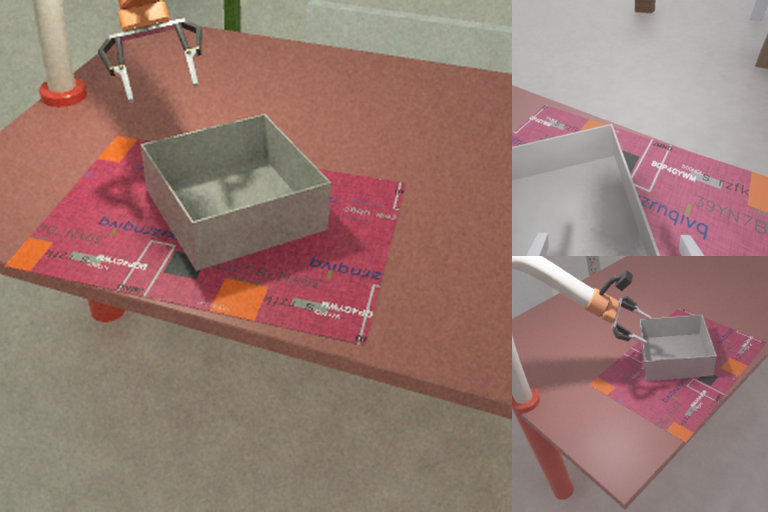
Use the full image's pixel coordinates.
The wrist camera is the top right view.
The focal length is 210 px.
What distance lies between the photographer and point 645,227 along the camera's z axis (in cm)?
23.8

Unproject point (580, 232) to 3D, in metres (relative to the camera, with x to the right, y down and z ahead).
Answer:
(-0.090, 0.157, 0.301)

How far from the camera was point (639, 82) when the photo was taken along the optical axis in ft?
5.540

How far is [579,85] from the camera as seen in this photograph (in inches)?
65.83

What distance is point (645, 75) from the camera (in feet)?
5.760

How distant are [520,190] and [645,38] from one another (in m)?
2.247

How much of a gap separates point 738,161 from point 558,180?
102.0 centimetres

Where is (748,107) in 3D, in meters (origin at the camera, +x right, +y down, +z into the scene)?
(0.671, -0.135, 1.466)

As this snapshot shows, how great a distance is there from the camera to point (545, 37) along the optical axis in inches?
96.66

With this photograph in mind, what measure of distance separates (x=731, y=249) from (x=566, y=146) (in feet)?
0.923

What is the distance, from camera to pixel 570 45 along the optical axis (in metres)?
2.239

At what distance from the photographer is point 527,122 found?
0.474 metres

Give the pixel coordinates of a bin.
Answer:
(558, 200)

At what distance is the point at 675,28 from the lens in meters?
2.453
